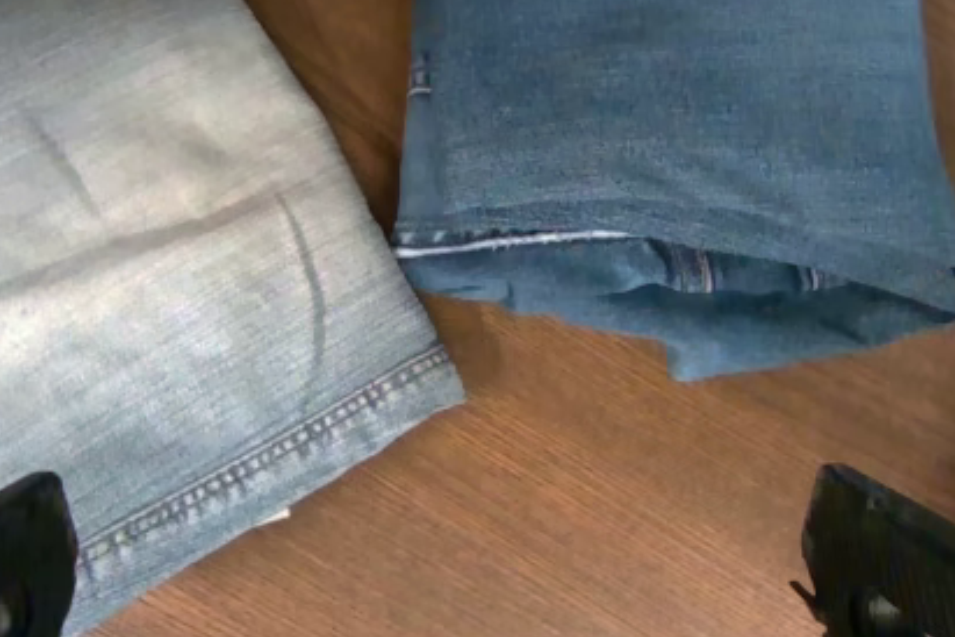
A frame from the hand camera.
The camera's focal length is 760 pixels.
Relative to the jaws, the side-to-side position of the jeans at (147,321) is 9.7 cm left.
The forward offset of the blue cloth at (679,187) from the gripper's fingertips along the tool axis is 15.4 cm.
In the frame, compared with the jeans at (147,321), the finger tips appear lower.
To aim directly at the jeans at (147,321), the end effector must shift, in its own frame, down.
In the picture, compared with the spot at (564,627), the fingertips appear higher.
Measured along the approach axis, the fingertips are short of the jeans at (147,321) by 13.8 cm.
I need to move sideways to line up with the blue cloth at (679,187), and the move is 7.5 cm right.
